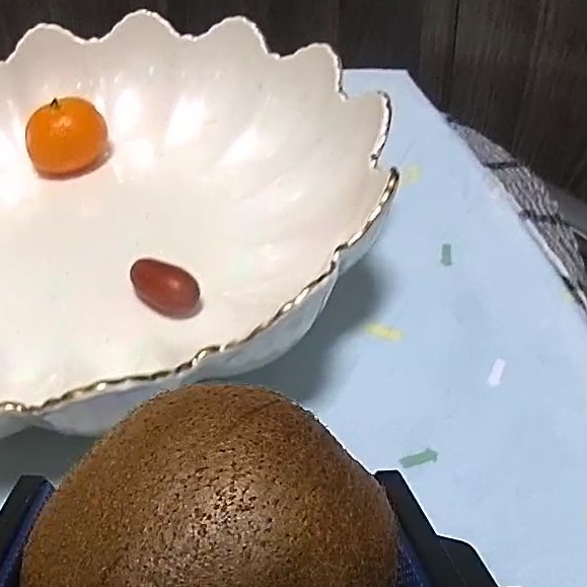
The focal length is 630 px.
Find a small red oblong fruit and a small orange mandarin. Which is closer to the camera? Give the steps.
Small red oblong fruit: at (165, 286), depth ≈ 25.0 cm
Small orange mandarin: at (64, 135), depth ≈ 32.1 cm
Comparison: 25.0 < 32.1
Closer: small red oblong fruit
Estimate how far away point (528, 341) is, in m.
0.23
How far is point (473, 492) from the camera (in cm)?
19.1
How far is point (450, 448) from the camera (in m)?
0.20
